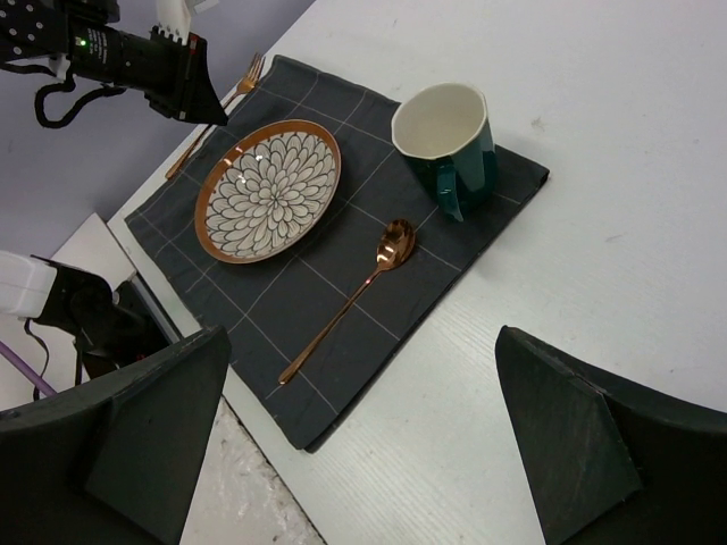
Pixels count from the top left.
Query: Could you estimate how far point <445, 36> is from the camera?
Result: 58.0 cm
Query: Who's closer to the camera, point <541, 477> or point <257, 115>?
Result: point <541, 477>
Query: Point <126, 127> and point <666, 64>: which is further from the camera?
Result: point <126, 127>
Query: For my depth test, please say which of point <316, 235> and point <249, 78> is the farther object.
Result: point <249, 78>
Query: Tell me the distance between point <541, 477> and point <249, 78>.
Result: 74.2 cm
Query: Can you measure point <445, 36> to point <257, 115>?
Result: 28.7 cm
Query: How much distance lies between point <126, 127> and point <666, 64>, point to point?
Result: 71.9 cm
